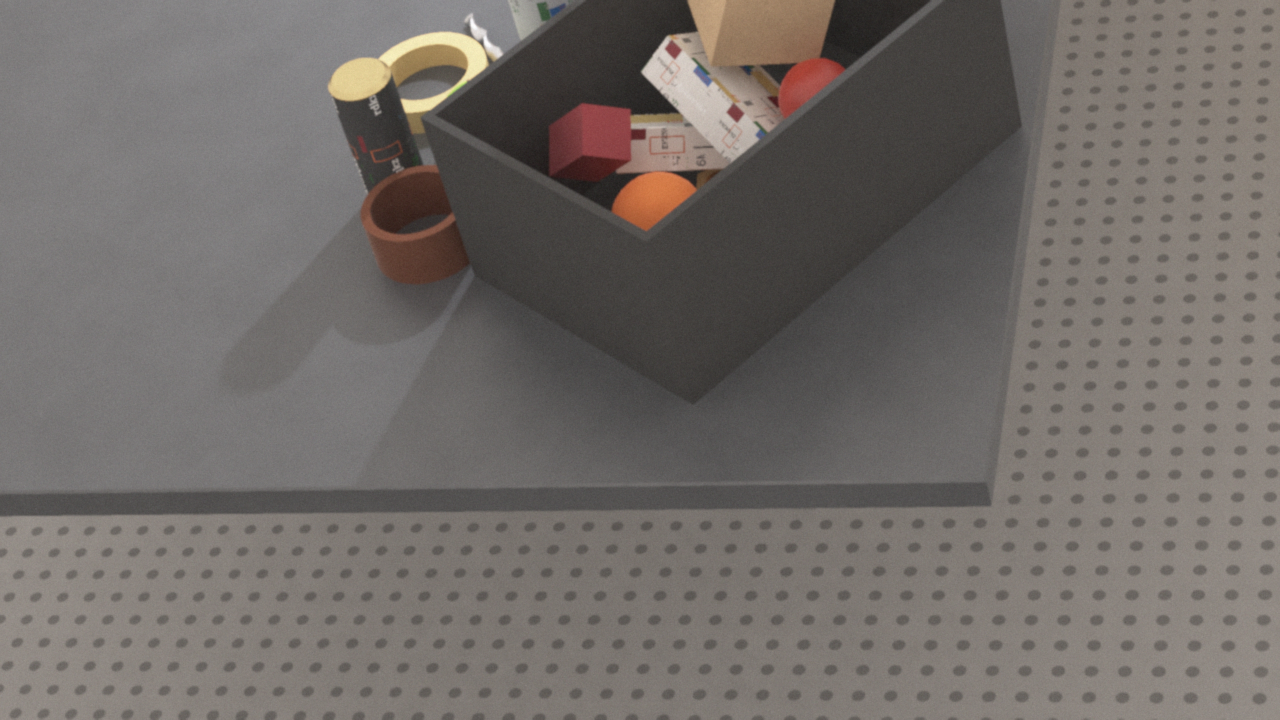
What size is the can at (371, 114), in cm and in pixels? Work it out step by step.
Actual span ~ 9.9 cm
Edges: (352, 60), (393, 173)
Span in pixels = sqrt((393 - 352)**2 + (173 - 60)**2) = 120 px
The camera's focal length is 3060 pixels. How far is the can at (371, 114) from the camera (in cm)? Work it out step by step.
Distance = focal length * actual span / span in pixels = 3060 * 9.9 / 120 = 252.4 cm
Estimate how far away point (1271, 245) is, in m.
3.287
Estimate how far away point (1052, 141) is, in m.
3.483
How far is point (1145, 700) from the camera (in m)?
2.888
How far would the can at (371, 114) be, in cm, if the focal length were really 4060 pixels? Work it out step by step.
Distance = focal length * actual span / span in pixels = 4060 * 9.9 / 120 = 334.9 cm
